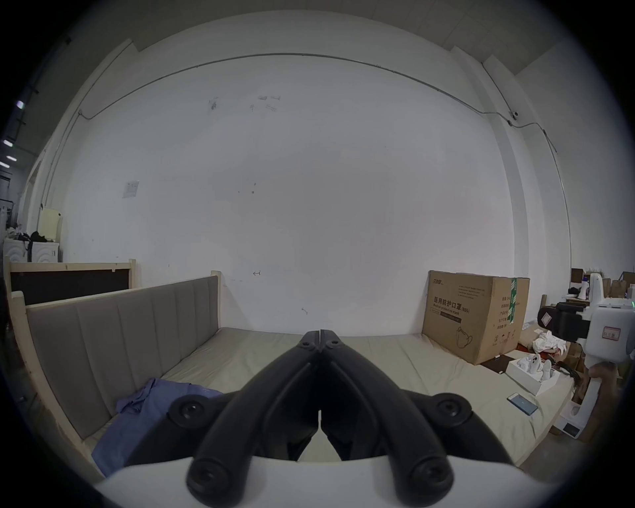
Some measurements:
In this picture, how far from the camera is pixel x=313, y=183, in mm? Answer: 1216
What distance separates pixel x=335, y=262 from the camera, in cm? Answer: 121.5
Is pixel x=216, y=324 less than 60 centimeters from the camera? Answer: No
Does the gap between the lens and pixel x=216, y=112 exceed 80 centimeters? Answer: Yes
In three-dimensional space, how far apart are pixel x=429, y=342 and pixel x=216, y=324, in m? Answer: 1.405
